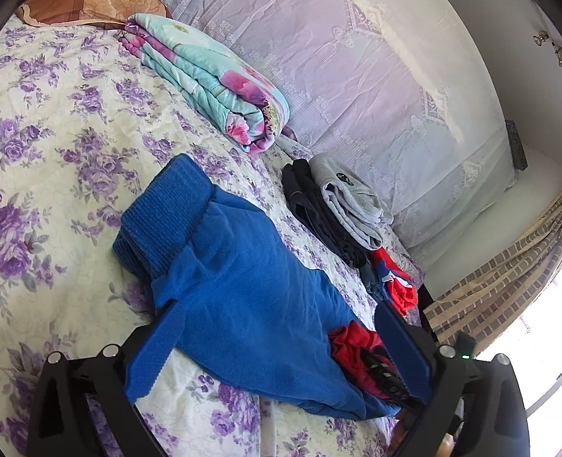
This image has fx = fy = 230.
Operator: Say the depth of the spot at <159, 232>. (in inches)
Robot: 4.1 inches.
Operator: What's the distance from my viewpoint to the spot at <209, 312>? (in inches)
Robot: 4.5 inches.
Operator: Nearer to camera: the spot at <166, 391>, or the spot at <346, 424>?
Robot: The spot at <166, 391>.
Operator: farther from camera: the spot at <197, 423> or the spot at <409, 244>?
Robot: The spot at <409, 244>.
